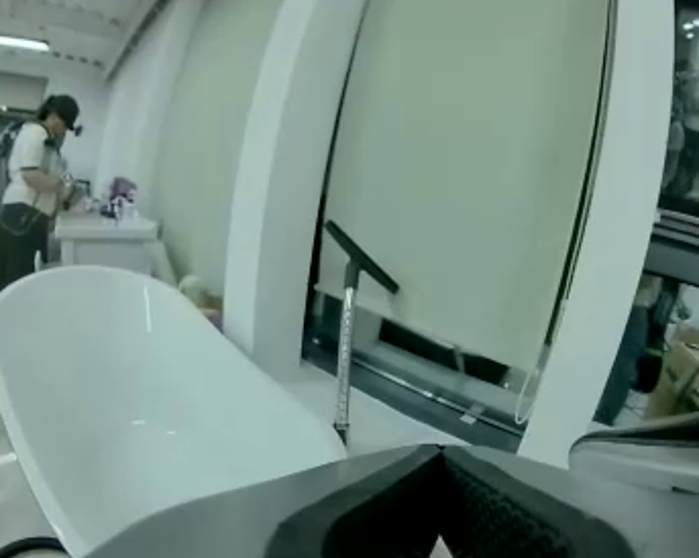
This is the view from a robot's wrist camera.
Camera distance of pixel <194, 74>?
183.9 cm
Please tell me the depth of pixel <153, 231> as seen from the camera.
161.5 cm
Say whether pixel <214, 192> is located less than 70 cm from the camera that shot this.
No
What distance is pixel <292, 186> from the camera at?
95.8 cm
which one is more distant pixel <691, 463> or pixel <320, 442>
Pixel <320, 442>
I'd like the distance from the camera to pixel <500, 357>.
64.1 cm
